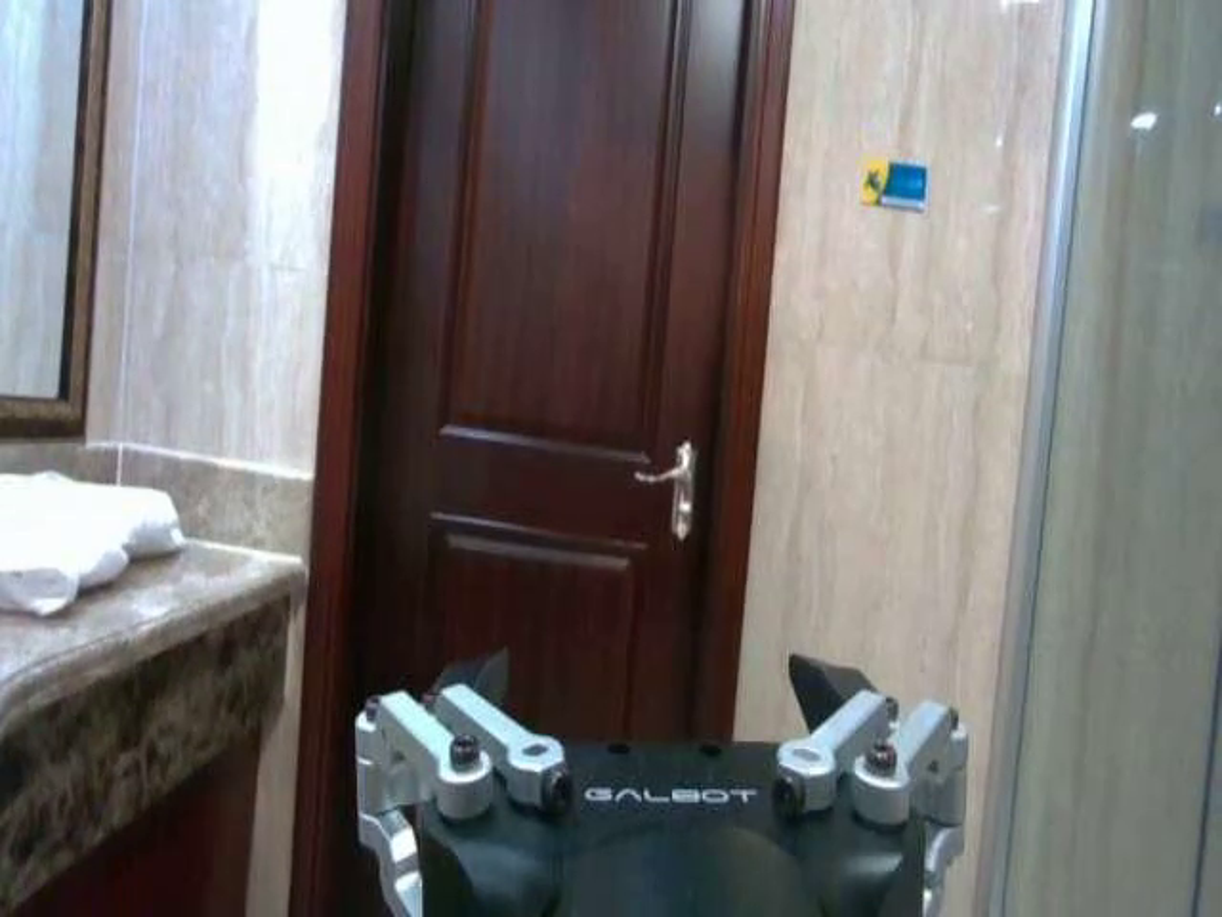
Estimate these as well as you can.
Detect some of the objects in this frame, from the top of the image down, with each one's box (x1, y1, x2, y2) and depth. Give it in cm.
- dark wooden door: [357, 0, 747, 737]; 127.6 cm
- glass shower door: [1004, 0, 1222, 917]; 95.3 cm
- blue and yellow sticker: [861, 159, 928, 212]; 118.5 cm
- white towel: [0, 474, 185, 615]; 81.1 cm

